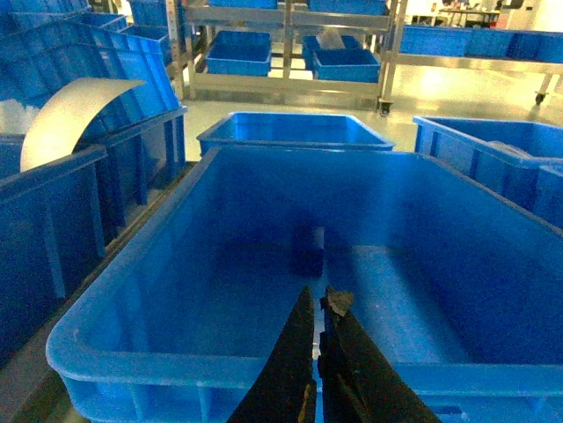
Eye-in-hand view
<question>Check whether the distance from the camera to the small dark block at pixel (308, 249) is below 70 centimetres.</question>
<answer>Yes</answer>
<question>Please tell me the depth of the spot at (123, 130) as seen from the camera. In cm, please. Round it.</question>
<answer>58 centimetres, roughly.</answer>
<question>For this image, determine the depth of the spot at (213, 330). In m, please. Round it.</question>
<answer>Somewhere near 0.40 metres.</answer>
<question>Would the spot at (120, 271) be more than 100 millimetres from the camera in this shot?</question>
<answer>Yes</answer>
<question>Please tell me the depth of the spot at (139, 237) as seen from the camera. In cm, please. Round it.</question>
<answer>It's roughly 25 centimetres from the lens.</answer>
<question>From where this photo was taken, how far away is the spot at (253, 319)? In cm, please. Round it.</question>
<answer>Its depth is about 42 centimetres.</answer>
